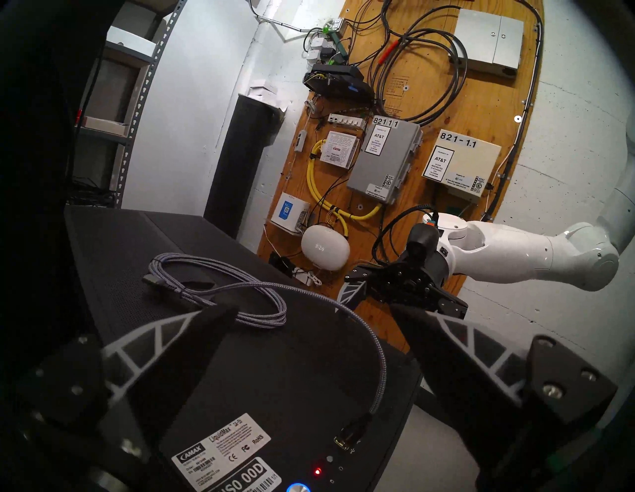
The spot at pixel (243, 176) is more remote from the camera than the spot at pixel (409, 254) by 1345 mm.
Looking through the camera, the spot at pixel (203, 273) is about 371 mm away.
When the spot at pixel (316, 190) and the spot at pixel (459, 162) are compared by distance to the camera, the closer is the spot at pixel (459, 162).
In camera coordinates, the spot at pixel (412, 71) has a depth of 1110 mm.
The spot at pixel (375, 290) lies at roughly 320 mm from the camera.
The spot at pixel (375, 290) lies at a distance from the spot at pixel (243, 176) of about 1534 mm.
